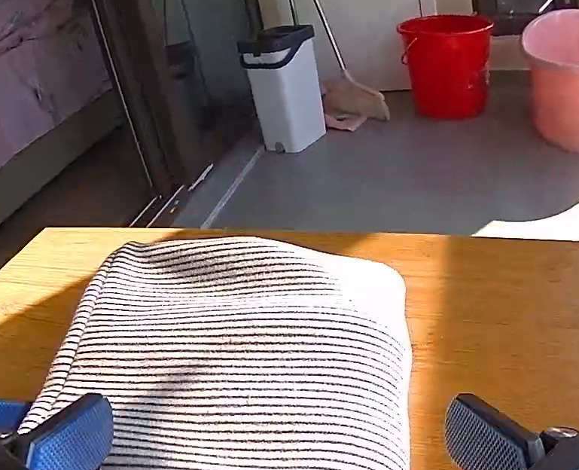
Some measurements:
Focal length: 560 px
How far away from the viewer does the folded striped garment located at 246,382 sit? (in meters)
About 0.22 m.
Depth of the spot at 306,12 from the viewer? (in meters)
About 2.01 m.
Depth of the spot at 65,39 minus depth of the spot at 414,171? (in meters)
About 0.26 m.
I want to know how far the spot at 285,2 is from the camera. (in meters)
About 2.03 m.
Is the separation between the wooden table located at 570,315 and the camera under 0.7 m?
Yes.
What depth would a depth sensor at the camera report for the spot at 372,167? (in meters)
About 1.67 m.
